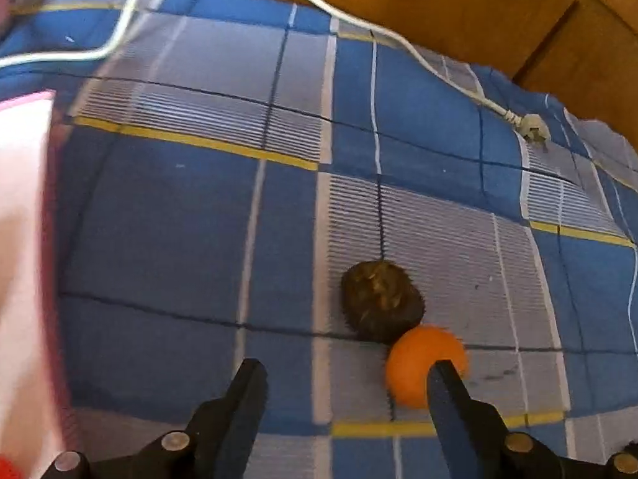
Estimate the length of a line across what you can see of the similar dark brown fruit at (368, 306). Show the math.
Physical size ≈ 3.9 cm
Edges: (347, 323), (408, 277)
Size in the image = sqrt((408 - 347)^2 + (323 - 277)^2) = 76 px
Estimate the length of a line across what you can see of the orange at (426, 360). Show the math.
Physical size ≈ 3.9 cm
Edges: (390, 391), (455, 337)
Size in the image = sqrt((455 - 390)^2 + (391 - 337)^2) = 85 px
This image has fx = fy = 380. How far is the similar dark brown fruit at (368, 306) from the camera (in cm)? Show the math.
Distance from the camera = focal length * physical size / size in the image = 380 * 3.9 / 76 = 19.5 cm
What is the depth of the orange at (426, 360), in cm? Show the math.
Distance from the camera = focal length * physical size / size in the image = 380 * 3.9 / 85 = 17.4 cm
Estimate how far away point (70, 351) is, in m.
0.14
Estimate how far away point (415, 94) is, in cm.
29.2
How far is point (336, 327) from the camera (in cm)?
19.4
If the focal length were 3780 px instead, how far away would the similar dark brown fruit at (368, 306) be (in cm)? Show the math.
Distance from the camera = focal length * physical size / size in the image = 3780 * 3.9 / 76 = 194.0 cm
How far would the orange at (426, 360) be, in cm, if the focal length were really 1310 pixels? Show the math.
Distance from the camera = focal length * physical size / size in the image = 1310 * 3.9 / 85 = 60.1 cm
